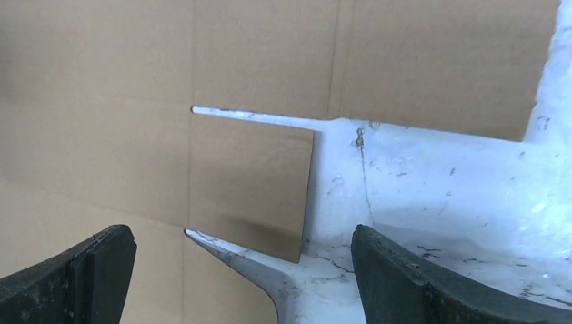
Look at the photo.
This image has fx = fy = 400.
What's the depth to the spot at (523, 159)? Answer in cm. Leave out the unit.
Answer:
13.0
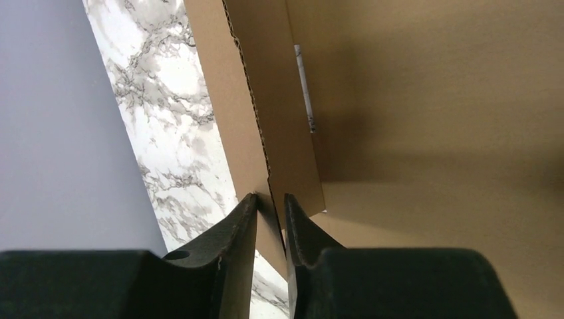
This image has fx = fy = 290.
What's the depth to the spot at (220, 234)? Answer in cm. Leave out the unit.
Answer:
9.0
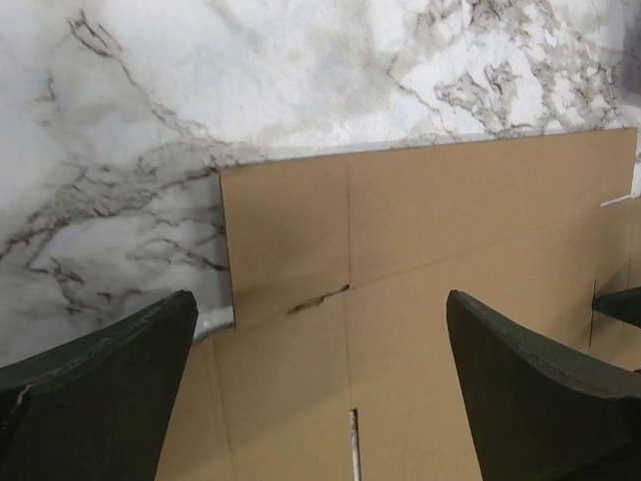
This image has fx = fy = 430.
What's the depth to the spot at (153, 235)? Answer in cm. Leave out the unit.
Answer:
14.5
